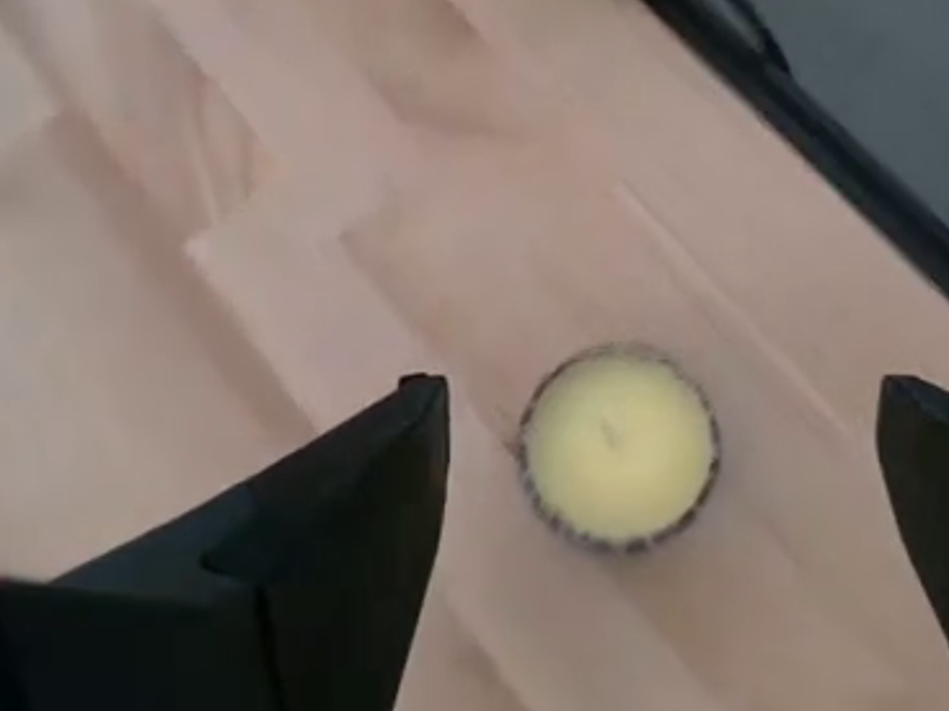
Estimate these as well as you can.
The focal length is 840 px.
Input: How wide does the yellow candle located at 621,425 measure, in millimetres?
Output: Approx. 57 millimetres.
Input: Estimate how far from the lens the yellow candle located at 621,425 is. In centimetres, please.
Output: Approx. 25.2 centimetres.
